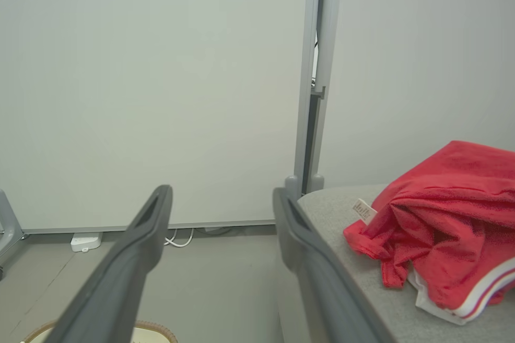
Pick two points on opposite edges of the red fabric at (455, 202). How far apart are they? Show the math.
Actual size: about 13.2 cm
Endpoints: (425, 160), (498, 264)
Size in pixels = sqrt((498 - 425)^2 + (264 - 160)^2) = 127 px
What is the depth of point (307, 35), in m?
0.621
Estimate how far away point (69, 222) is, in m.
0.862
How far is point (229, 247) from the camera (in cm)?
86.0
